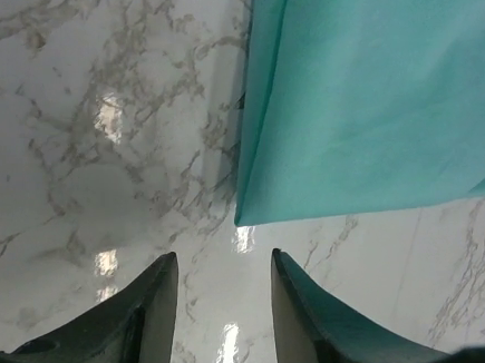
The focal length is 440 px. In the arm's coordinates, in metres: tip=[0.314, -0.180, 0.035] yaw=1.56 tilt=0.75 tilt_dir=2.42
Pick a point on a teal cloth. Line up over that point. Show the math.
Teal cloth: pixel (410, 62)
Spot straight below the gripper: (186, 238)
Error right in the picture ≈ 0.089 m
Error up in the picture ≈ 0.065 m
Picture right, in the arm's axes = (cos(yaw), sin(yaw)) = (cos(1.56), sin(1.56)) = (0.011, 1.000)
Picture up, in the arm's axes = (-sin(yaw), cos(yaw)) = (-1.000, 0.011)
Move = error right × picture right + error up × picture up = 0.089 × (0.011, 1.000) + 0.065 × (-1.000, 0.011) = (-0.064, 0.090) m
Goal = tip + move = (0.314, -0.180) + (-0.064, 0.090) = (0.250, -0.090) m
Distance to move = √((-0.064)² + 0.090²) = 0.110 m
Lined up before the move (within 0.02 m)? 0.110 ≥ 0.02, so no
